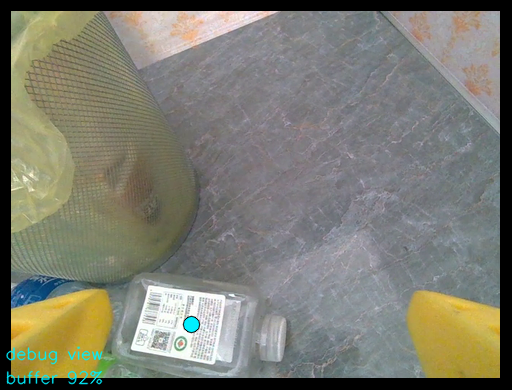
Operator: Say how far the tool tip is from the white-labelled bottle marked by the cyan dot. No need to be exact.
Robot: 22 cm
